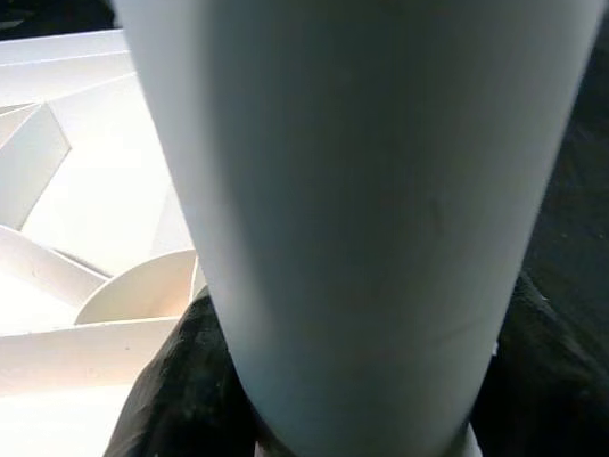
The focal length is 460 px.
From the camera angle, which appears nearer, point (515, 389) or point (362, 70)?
point (362, 70)

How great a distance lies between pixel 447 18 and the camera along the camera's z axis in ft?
0.127

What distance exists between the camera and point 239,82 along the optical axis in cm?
4.3

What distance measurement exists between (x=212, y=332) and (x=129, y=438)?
1.7 cm

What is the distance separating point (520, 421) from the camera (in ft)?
0.202

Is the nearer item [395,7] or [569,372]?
[395,7]

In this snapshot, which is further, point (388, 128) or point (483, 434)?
point (483, 434)

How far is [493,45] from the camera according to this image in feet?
0.133

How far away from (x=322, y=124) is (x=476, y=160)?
0.016 meters

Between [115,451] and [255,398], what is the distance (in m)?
0.018

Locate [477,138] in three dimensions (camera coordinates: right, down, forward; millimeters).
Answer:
(17, -9, 45)

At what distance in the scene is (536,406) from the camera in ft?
0.196

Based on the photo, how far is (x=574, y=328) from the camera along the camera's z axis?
0.213ft

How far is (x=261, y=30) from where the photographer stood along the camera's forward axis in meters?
0.040

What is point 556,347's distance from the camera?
0.201 ft

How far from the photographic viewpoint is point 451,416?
6.2cm

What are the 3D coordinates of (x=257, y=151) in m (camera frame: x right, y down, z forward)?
(-0.005, -0.008, 0.047)

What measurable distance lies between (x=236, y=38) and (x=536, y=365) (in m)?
0.054

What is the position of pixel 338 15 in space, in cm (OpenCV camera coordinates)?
(0.3, -1.8, 3.8)
